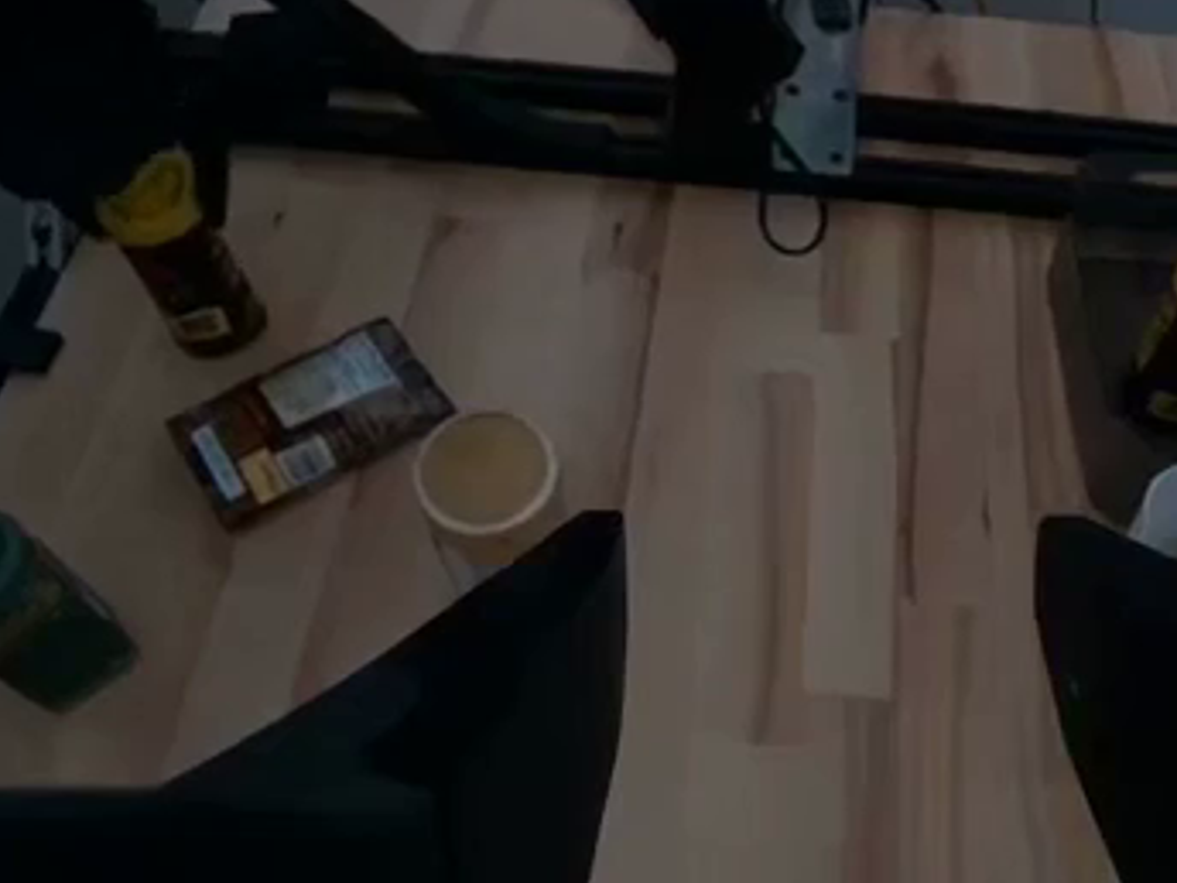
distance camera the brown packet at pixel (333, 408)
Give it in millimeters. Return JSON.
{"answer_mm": 574}
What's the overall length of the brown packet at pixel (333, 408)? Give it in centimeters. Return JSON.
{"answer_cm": 12.4}
